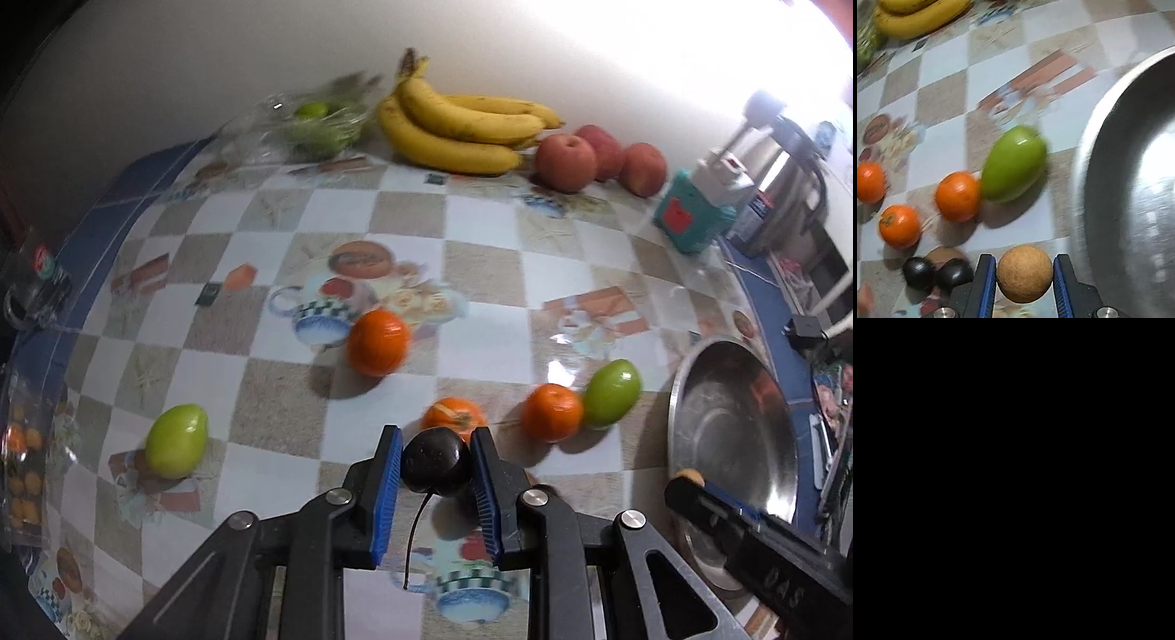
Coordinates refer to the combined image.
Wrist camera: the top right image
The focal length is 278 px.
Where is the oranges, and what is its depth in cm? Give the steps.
Position in the image: (957, 197)
Opposite edges: (955, 172), (960, 222)
Apparent size = sqrt((960 - 955)**2 + (222 - 172)**2) = 50 px
Real size ~ 3.6 cm
Depth = focal length * real size / apparent size = 278 * 3.6 / 50 = 20.0 cm
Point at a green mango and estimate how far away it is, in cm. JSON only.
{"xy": [1016, 171], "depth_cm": 17.2}
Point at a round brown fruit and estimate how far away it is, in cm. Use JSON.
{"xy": [1025, 275], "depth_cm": 11.3}
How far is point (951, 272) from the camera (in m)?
0.178
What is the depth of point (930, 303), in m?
0.198
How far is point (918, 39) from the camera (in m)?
0.336
